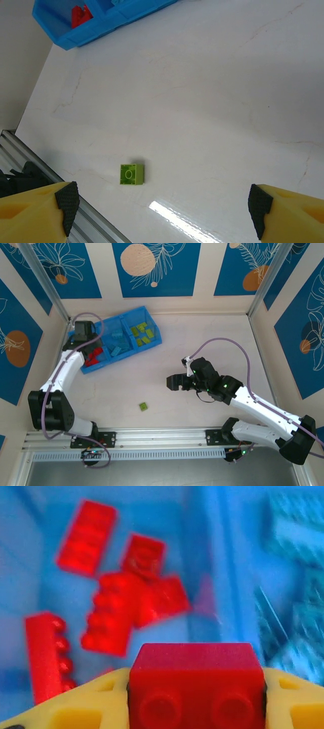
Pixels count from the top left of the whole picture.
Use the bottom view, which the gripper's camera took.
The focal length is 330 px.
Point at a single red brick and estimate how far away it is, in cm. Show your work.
Location: (197, 687)
Endpoints: (128, 704), (265, 704)
Apparent span = 265 - 128 = 137 px
True span: about 3.0 cm
Depth = focal length * true span / apparent span = 330 * 3.0 / 137 = 7.2 cm
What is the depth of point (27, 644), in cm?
23.2
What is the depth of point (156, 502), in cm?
31.2
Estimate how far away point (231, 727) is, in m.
0.074
